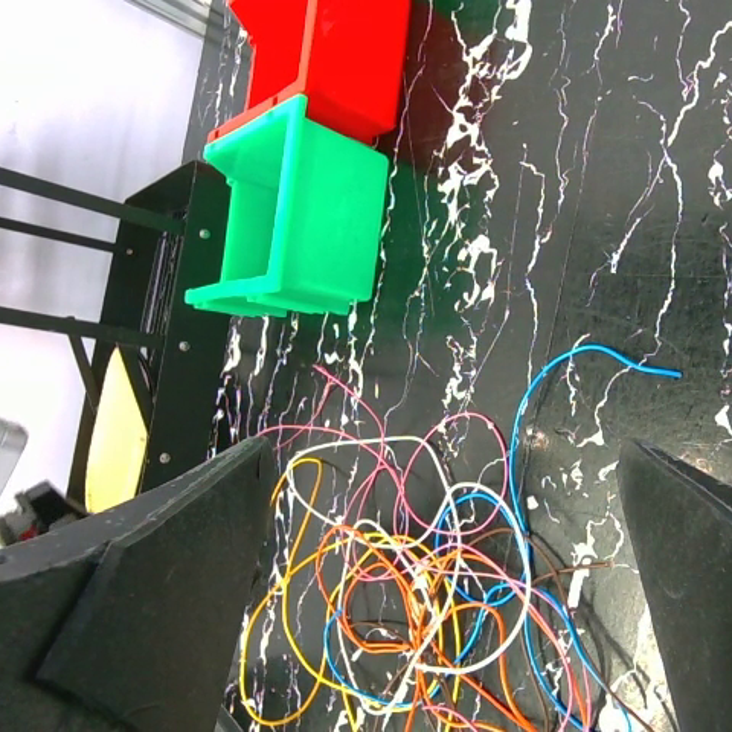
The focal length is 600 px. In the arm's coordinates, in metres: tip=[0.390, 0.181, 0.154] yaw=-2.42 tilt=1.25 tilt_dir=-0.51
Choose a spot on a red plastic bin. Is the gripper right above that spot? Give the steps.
Red plastic bin: pixel (334, 52)
Going straight down, the gripper lands at: (685, 475)
Offset right in the image ≈ -0.165 m
Offset up in the image ≈ 0.266 m
Image right, in the arm's axes = (cos(yaw), sin(yaw)) = (cos(-2.42), sin(-2.42)) = (-0.751, -0.661)
Image up, in the arm's axes = (-sin(yaw), cos(yaw)) = (0.661, -0.751)
Move = offset right × image right + offset up × image up = -0.165 × (-0.751, -0.661) + 0.266 × (0.661, -0.751) = (0.300, -0.091) m
Target = tip + move = (0.390, 0.181) + (0.300, -0.091) = (0.690, 0.090) m
Distance to move = √(0.300² + (-0.091)²) = 0.313 m
Lined up (within 0.02 m)? 0.313 ≥ 0.02, so no
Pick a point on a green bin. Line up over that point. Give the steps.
Green bin: pixel (308, 186)
Going straight down, the gripper lands at: (685, 475)
Offset right in the image ≈ -0.184 m
Offset up in the image ≈ 0.180 m
Image right, in the arm's axes = (cos(yaw), sin(yaw)) = (cos(-2.42), sin(-2.42)) = (-0.751, -0.661)
Image up, in the arm's axes = (-sin(yaw), cos(yaw)) = (0.661, -0.751)
Move = offset right × image right + offset up × image up = -0.184 × (-0.751, -0.661) + 0.180 × (0.661, -0.751) = (0.257, -0.014) m
Target = tip + move = (0.390, 0.181) + (0.257, -0.014) = (0.647, 0.167) m
Distance to move = √(0.257² + (-0.014)²) = 0.257 m
Already lined up (within 0.02 m)? 0.257 ≥ 0.02, so no
